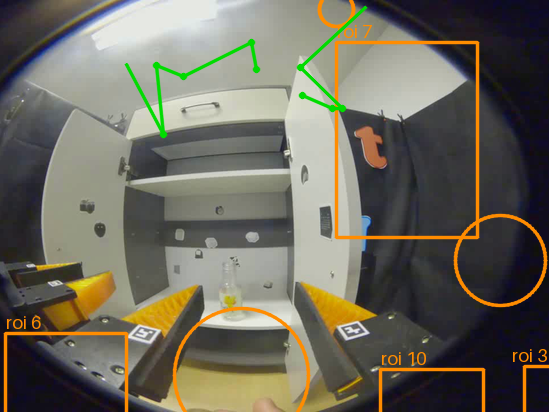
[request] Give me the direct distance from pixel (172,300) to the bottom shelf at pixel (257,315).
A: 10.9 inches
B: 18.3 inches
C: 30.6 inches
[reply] B
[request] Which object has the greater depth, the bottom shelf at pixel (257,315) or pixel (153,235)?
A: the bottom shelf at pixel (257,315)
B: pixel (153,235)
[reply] B
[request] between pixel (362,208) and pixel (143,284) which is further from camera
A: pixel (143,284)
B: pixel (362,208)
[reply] B
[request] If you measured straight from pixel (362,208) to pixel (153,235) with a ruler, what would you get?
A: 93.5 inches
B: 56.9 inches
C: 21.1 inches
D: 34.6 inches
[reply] D
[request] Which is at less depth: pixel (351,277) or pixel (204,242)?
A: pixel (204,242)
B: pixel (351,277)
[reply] B
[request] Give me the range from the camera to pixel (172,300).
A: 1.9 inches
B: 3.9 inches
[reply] B
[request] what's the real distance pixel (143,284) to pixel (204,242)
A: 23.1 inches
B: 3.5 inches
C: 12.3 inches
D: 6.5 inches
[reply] C
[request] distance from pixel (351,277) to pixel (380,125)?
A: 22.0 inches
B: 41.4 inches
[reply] B
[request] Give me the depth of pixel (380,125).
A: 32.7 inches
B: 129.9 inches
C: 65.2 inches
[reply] A
